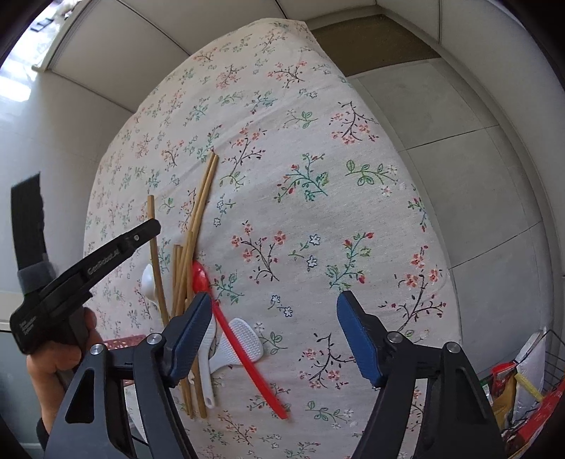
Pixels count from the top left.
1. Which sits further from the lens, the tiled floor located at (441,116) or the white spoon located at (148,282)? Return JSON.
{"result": "tiled floor"}
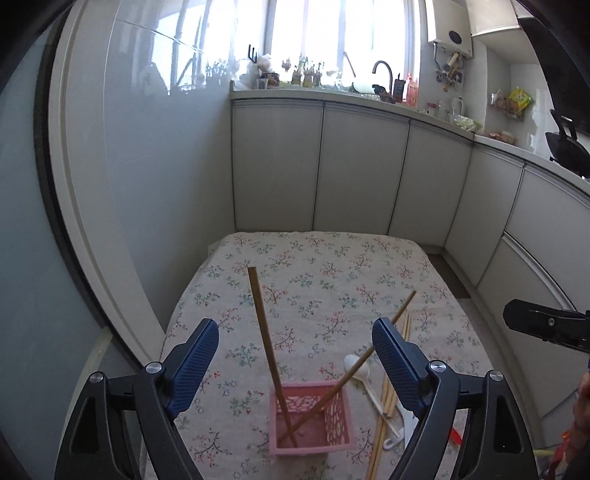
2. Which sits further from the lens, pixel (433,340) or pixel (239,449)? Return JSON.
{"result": "pixel (433,340)"}
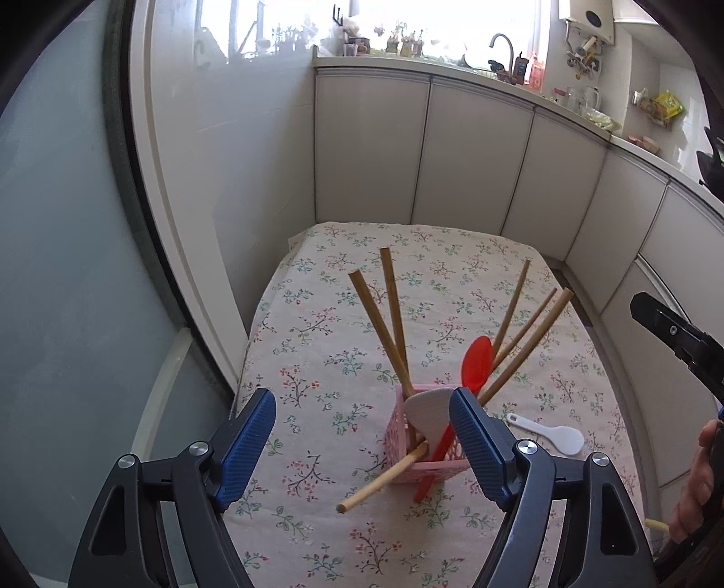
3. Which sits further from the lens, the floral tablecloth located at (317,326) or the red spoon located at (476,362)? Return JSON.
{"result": "floral tablecloth"}
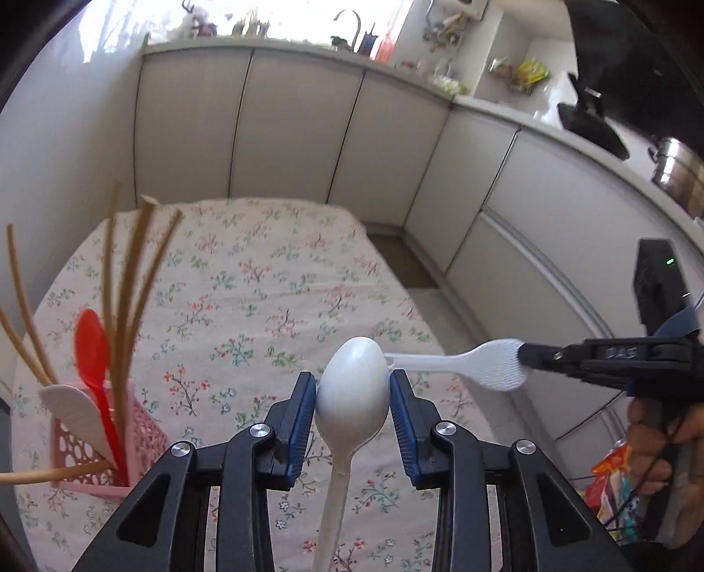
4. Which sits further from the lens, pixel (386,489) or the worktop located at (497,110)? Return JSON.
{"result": "worktop located at (497,110)"}
